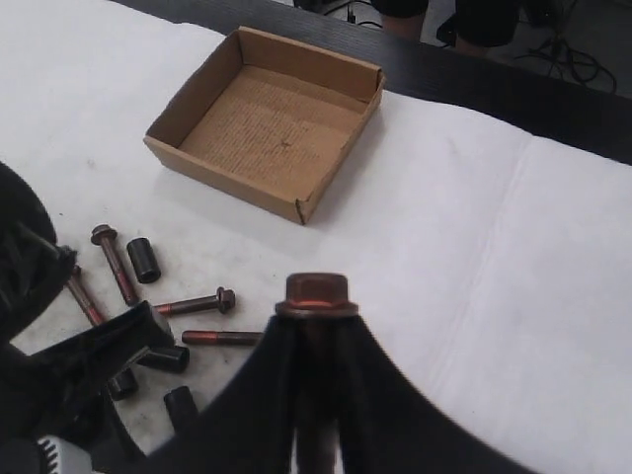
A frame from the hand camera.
1. how about the surface at (228,142), is it farther than 1100 millimeters from the camera
Answer yes or no.
No
2. Let me know the depth of the surface at (276,281). In mm, please. Just the number.
379
3. Of the two, the surface at (548,64) and the surface at (123,106), which one is farther back?
surface at (548,64)
4. I'd like the distance from the camera to the surface at (576,24). In mm, please. Just the number.
1484
5. Roughly how far is the surface at (228,142) from the surface at (576,24) in the actual scene in mm? Just the number.
1446
6. Looking at this photo, what's the depth of the surface at (168,414) in mm? Just the number.
337
7. Estimate how far from the lens the surface at (234,288) is. In mm, please. Just the number.
379
